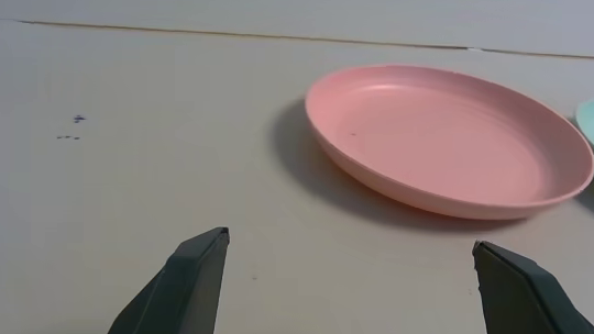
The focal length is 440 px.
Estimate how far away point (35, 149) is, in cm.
28.1
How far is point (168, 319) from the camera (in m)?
0.084
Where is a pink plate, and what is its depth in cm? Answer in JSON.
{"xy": [451, 143], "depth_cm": 31.7}
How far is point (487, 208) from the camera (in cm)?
23.2
